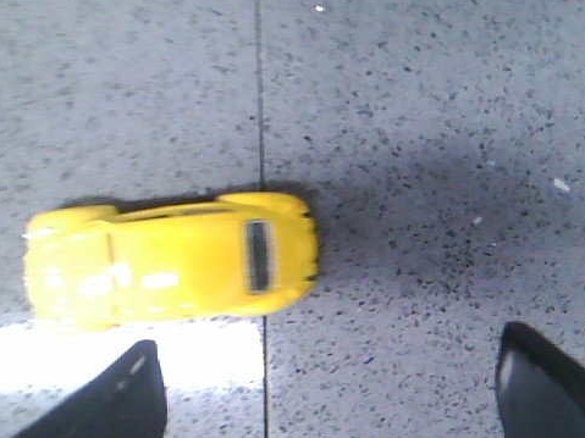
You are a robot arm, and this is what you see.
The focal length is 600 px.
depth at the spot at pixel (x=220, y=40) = 23.6 centimeters
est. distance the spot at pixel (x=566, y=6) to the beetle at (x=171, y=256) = 18.3 centimeters
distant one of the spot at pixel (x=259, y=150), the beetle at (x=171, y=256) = the spot at pixel (x=259, y=150)
